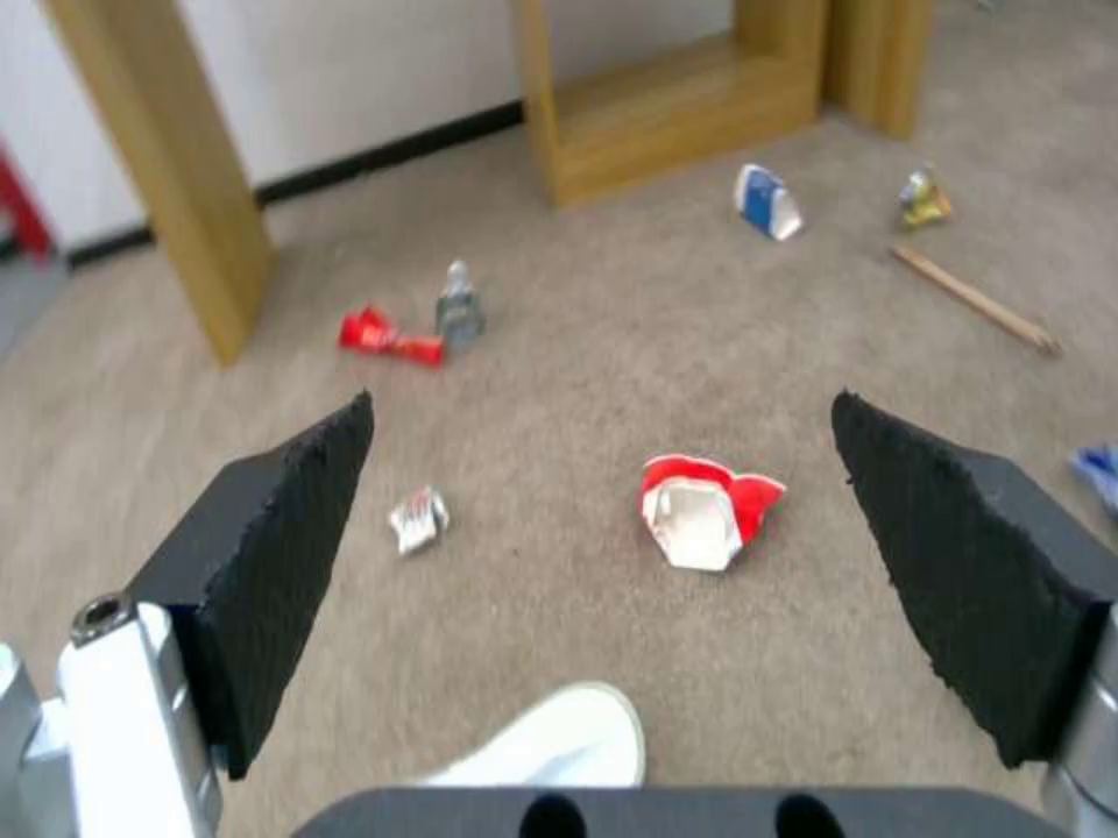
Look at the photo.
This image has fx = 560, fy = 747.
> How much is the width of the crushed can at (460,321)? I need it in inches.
Approximately 3 inches.
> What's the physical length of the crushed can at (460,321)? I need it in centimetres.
That's around 12 centimetres.
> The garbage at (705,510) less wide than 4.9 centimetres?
No
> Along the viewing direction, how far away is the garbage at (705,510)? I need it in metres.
0.56 metres.
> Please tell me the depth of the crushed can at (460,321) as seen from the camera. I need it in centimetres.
The camera is 89 centimetres from the crushed can at (460,321).
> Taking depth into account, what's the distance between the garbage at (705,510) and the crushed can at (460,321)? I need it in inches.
19 inches or so.
